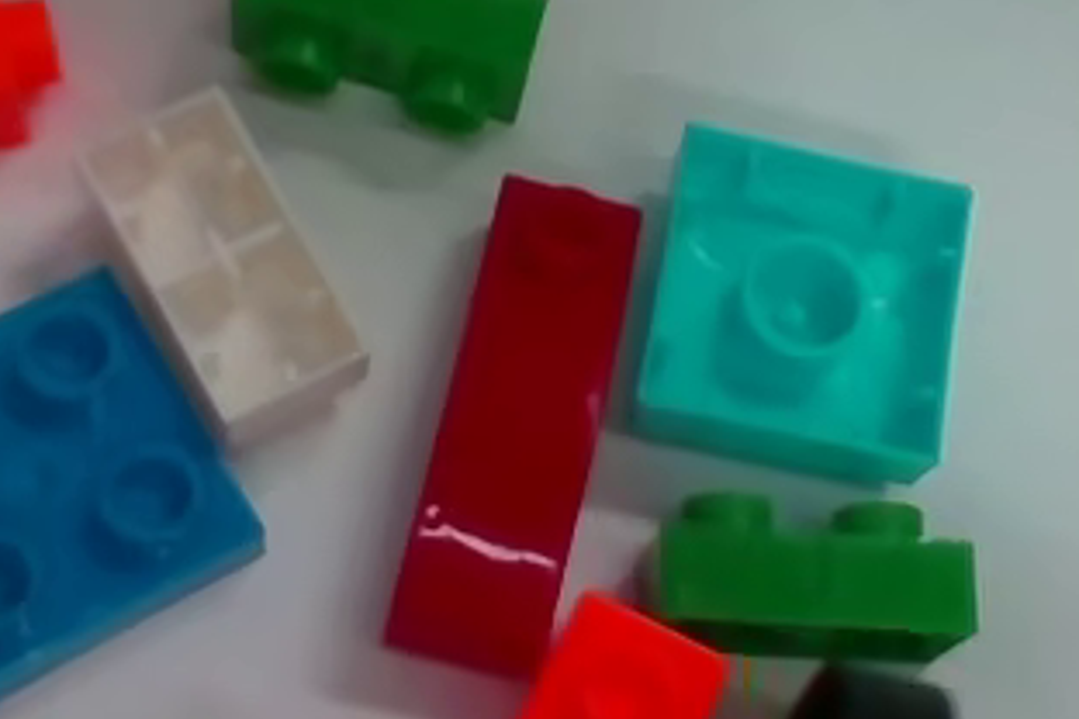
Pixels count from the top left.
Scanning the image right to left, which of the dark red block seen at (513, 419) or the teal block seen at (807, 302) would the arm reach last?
the dark red block
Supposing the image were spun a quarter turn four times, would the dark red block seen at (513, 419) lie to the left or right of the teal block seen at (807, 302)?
left
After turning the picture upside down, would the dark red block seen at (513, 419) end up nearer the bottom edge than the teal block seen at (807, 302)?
no
